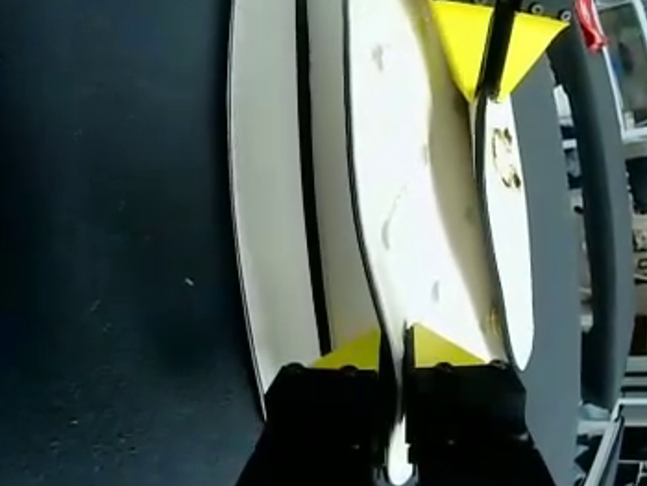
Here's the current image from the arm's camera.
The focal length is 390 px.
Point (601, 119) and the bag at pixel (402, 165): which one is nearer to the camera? The bag at pixel (402, 165) is closest.
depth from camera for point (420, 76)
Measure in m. Depth: 0.117 metres.
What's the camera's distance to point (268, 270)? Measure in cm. Maybe 13.4 centimetres.
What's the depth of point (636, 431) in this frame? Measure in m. I'd say 2.210 metres.
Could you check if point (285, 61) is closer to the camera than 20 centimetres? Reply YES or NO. YES.
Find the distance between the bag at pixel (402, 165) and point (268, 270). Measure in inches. They're about 2.3 inches apart.
